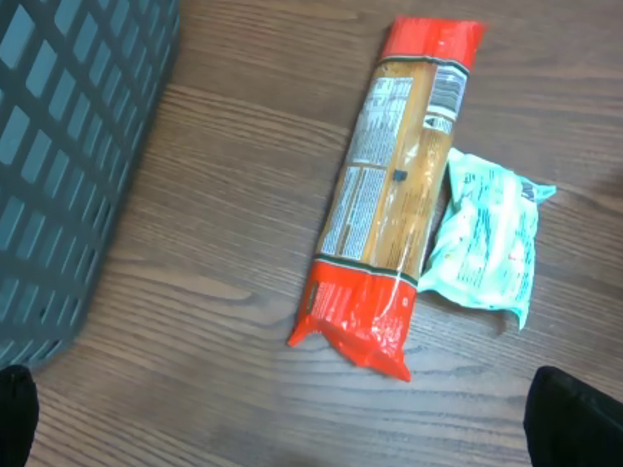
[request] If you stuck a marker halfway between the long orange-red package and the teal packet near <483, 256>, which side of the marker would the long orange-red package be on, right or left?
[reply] Left
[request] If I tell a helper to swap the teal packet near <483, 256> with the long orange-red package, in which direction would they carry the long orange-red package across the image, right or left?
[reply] Right
